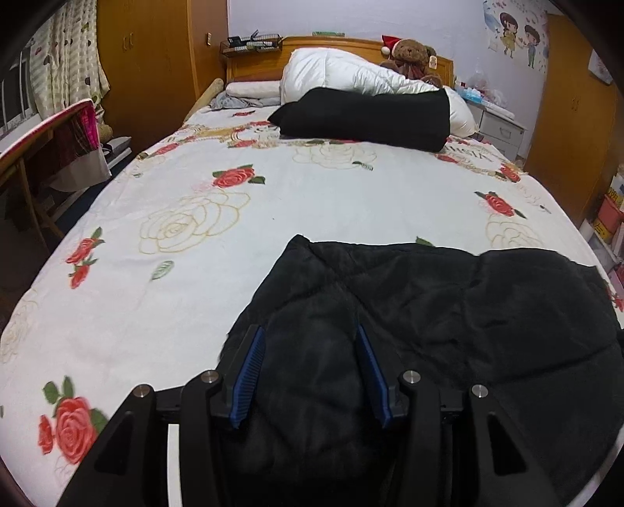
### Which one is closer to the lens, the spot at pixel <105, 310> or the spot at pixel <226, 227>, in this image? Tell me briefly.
The spot at pixel <105, 310> is nearer the lens.

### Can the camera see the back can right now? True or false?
False.

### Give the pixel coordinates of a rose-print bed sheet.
<312, 203>

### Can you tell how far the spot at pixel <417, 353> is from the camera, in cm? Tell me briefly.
Depth: 12.5 cm.

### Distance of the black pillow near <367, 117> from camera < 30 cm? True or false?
False.

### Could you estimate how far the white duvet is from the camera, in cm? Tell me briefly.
About 68.9 cm.

